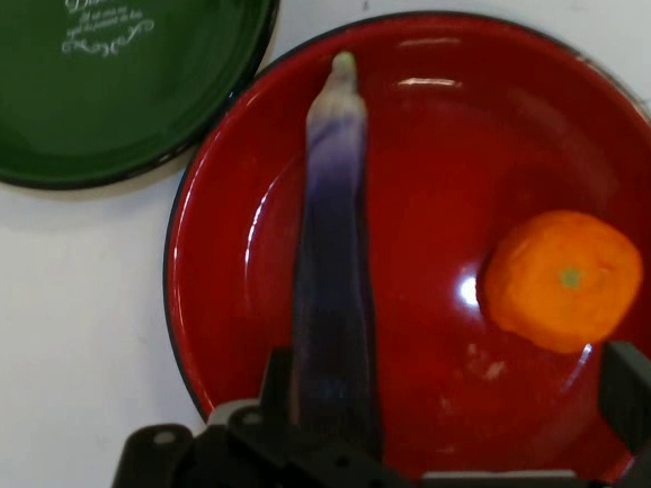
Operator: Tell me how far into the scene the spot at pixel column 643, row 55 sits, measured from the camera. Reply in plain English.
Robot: The spot at pixel column 643, row 55 is at a depth of 13.7 inches.
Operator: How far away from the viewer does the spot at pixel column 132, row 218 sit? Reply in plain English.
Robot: By my estimate, the spot at pixel column 132, row 218 is 14.7 inches from the camera.
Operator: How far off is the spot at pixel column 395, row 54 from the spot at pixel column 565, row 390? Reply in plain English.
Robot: The real-world distance between the spot at pixel column 565, row 390 and the spot at pixel column 395, row 54 is approximately 7.3 inches.
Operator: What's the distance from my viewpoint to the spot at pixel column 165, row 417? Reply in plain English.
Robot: Along the camera's viewing axis, the spot at pixel column 165, row 417 is 14.1 inches out.
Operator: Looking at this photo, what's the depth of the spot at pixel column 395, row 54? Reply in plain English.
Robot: From the lens, the spot at pixel column 395, row 54 is about 13.5 inches away.
